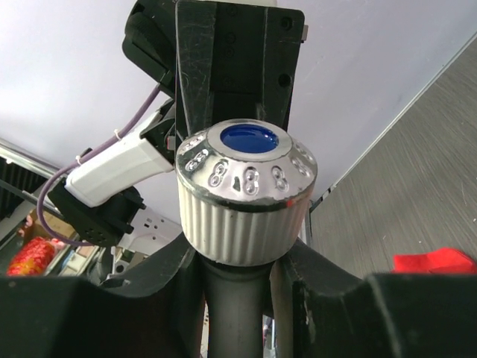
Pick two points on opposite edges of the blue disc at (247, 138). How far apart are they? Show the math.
Physical span ≈ 1.6 cm
Edges: (220, 138), (277, 138)
Apparent span = 277 - 220 = 57 px
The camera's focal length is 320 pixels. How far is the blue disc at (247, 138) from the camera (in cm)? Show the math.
Depth = focal length * physical span / apparent span = 320 * 1.6 / 57 = 9.0 cm
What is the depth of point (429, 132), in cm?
50.4
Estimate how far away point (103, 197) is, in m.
0.428
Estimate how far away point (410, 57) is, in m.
0.633
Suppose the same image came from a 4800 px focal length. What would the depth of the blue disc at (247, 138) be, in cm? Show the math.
Depth = focal length * physical span / apparent span = 4800 * 1.6 / 57 = 134.7 cm
